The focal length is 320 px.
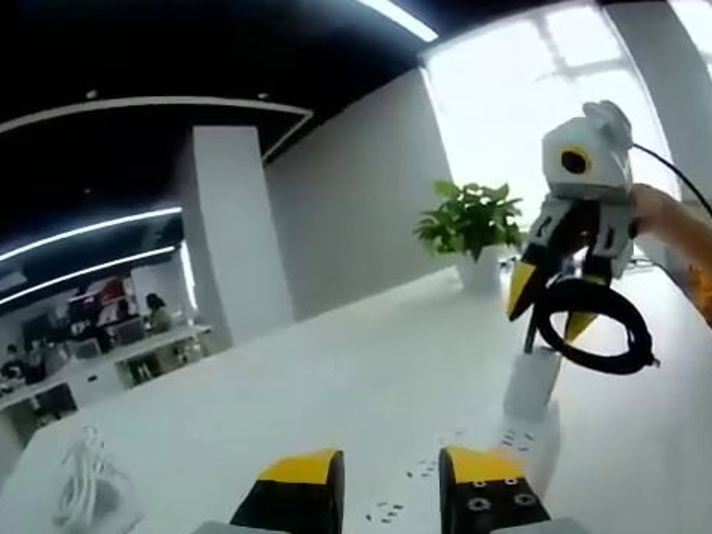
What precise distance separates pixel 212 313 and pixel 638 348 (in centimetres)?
287.5

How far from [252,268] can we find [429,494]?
268.0 centimetres

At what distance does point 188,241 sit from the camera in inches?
107.44

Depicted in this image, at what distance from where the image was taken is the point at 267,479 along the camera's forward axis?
7.9 cm

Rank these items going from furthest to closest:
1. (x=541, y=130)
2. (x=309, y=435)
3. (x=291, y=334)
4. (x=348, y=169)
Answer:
1. (x=348, y=169)
2. (x=541, y=130)
3. (x=291, y=334)
4. (x=309, y=435)

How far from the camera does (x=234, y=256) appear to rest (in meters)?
2.589

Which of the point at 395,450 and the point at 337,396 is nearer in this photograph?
the point at 395,450

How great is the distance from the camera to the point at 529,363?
20.2 cm

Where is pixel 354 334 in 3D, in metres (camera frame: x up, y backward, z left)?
(-0.156, -0.726, 0.004)

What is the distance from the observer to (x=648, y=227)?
212mm

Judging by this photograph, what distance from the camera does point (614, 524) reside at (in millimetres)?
89

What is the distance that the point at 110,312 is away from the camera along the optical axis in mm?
3925

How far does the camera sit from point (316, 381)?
46.7 centimetres

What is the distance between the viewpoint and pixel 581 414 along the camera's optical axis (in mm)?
206

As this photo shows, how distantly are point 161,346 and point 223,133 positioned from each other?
1946 mm

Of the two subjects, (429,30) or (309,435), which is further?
(429,30)

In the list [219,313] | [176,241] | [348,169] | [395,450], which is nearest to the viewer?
[395,450]

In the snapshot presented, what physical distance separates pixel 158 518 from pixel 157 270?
5.456m

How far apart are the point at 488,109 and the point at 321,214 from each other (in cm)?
195.5

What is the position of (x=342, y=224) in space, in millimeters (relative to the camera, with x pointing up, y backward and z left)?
(417, -3140, 136)

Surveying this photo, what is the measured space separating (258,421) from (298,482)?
325 mm

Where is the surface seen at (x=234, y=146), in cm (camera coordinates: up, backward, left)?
(115.2, -271.0, 115.6)
